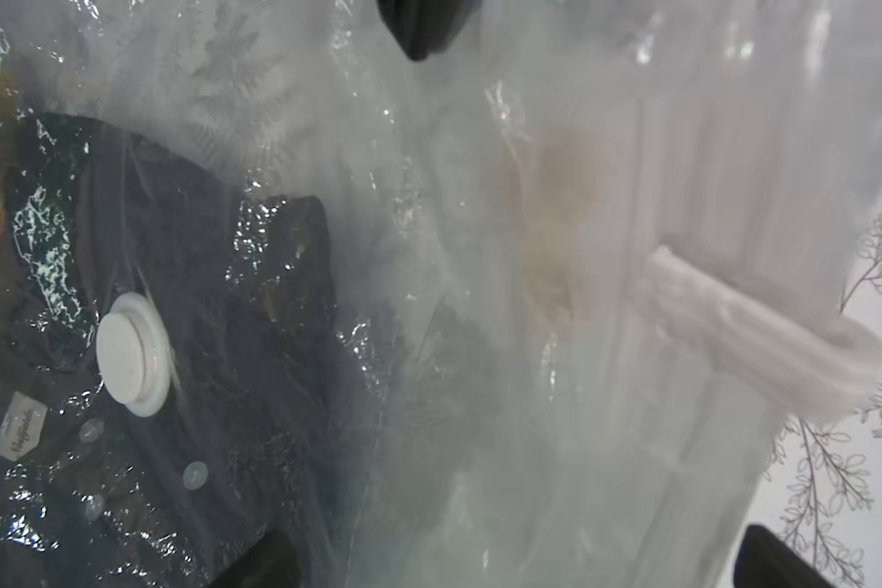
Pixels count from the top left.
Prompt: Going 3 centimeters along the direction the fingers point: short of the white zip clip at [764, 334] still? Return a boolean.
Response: true

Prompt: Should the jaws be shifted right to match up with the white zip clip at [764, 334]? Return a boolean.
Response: true

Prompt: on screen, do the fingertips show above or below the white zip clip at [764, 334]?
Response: below

